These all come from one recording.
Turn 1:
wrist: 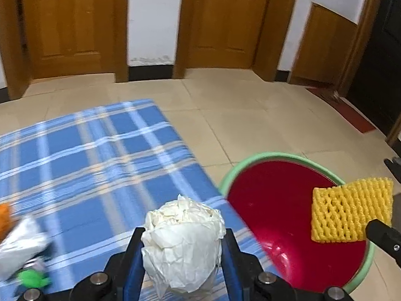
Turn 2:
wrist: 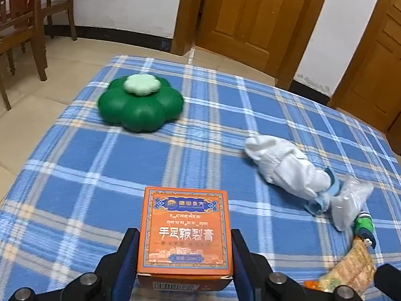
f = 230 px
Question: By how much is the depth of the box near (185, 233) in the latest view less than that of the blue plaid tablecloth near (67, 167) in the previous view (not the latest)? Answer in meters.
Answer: 0.160 m.

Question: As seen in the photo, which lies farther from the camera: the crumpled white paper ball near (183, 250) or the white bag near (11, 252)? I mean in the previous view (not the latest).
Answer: The white bag.

